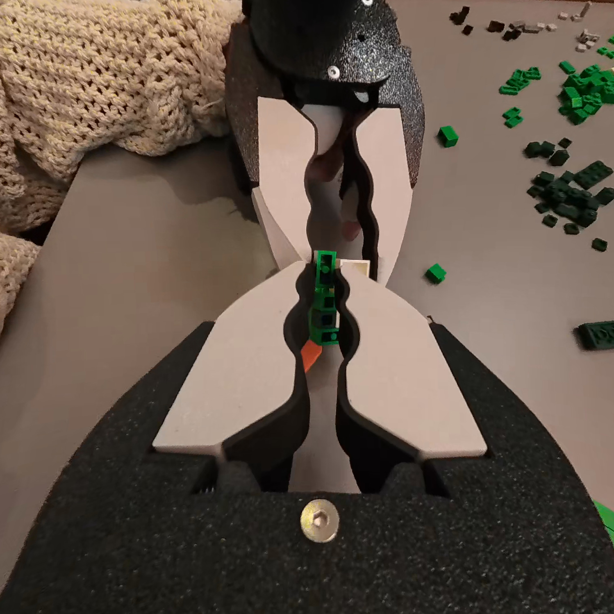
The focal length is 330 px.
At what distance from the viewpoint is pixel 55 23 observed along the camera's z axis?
219mm

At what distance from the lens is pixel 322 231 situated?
237mm

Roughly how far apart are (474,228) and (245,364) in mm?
220

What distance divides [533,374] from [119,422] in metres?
0.216

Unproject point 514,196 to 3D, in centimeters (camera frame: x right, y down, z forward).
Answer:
(16.4, -8.8, 24.6)

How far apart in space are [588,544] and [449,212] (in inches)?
9.07

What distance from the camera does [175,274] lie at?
22.6 cm

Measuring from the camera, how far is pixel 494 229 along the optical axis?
0.235m

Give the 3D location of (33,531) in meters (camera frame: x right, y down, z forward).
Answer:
(-0.042, 0.034, 0.056)

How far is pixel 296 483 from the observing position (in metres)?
0.176

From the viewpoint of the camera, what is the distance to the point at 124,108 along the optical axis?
0.235 metres

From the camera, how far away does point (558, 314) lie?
0.683 feet

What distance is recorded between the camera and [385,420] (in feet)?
0.225

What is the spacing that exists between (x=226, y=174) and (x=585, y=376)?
283mm

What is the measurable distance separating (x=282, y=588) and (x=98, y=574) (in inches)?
0.97

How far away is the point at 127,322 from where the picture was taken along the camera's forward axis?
213mm

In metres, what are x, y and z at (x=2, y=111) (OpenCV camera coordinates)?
(-0.218, -0.143, 0.244)
